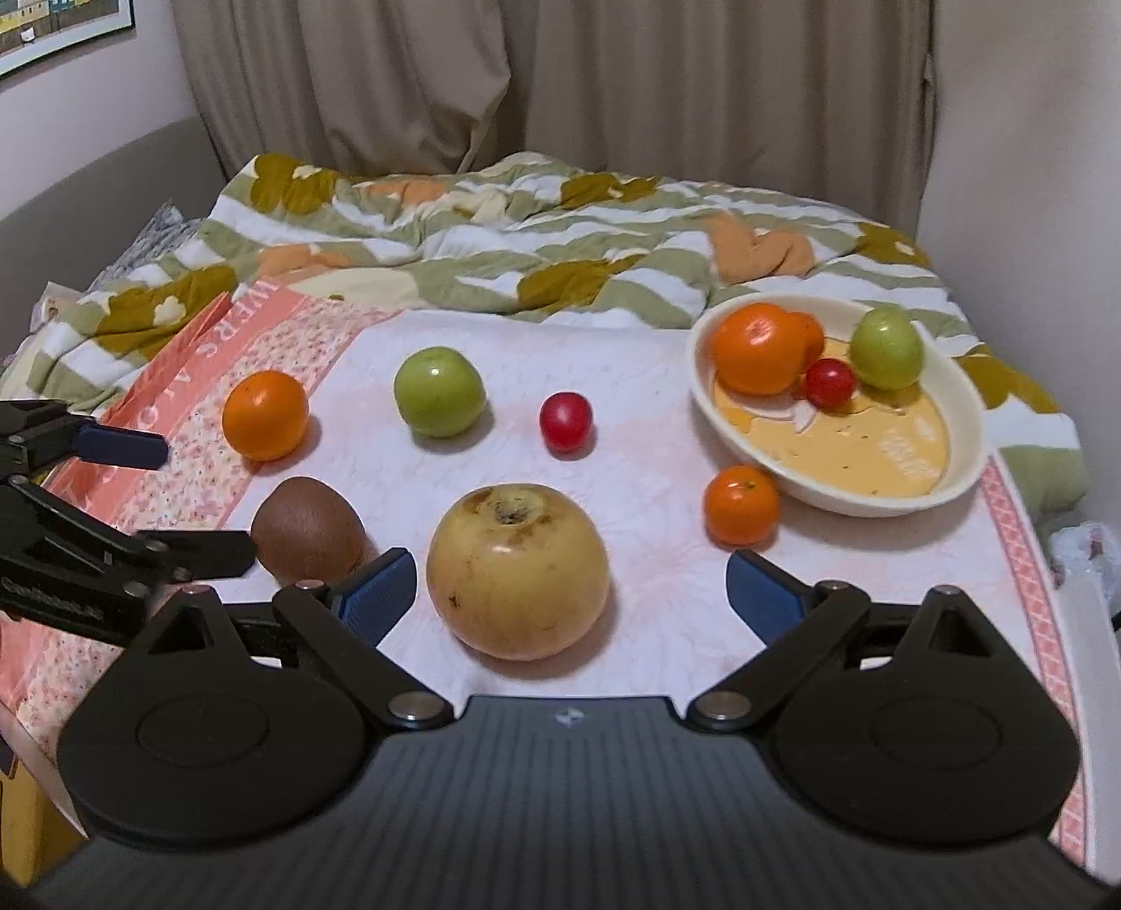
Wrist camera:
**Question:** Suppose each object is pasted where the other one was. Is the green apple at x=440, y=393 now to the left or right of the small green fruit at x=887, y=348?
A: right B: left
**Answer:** A

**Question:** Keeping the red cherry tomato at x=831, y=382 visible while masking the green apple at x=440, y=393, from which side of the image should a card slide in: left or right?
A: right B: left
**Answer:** B

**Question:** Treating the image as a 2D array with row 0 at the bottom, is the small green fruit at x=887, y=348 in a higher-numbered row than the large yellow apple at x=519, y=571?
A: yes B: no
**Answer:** A

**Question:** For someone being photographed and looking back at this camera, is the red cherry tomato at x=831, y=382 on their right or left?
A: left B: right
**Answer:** A

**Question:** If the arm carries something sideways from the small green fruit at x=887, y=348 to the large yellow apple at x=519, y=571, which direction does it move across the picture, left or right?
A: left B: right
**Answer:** A

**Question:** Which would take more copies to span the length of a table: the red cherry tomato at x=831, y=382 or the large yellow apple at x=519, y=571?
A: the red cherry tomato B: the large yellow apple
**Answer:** A

